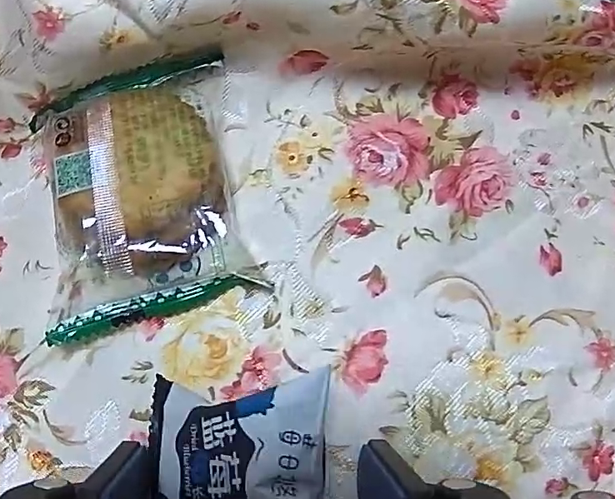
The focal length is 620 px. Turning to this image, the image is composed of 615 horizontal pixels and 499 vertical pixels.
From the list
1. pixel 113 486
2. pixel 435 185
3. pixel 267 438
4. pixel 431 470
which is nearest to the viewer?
pixel 113 486

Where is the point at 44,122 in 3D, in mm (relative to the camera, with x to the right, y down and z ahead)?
(-86, -44, 189)

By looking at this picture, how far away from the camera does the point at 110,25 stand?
0.176m

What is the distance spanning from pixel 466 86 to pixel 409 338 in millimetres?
93

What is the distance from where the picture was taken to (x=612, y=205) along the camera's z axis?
0.641 feet

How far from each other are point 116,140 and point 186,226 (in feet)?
0.115

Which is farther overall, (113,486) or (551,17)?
(551,17)

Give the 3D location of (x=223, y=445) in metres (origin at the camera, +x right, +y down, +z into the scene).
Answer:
(-0.019, 0.045, 0.137)

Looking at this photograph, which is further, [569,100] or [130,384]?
[569,100]

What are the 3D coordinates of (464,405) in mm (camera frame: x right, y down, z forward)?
(46, 44, 171)

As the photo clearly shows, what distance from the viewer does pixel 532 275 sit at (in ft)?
0.611

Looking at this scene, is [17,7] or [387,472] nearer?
[387,472]

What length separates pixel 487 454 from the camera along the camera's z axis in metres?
0.166

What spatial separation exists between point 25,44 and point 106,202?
0.062m

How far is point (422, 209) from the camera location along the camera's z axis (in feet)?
0.638

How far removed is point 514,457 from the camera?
0.165 meters

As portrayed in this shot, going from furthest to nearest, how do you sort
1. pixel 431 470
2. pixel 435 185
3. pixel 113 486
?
pixel 435 185, pixel 431 470, pixel 113 486

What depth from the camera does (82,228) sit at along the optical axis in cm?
17.2

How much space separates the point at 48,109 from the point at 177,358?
0.092 meters

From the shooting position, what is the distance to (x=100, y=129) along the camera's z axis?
181 millimetres

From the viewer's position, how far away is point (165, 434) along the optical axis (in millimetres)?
139

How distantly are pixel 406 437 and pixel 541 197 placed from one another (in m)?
0.091
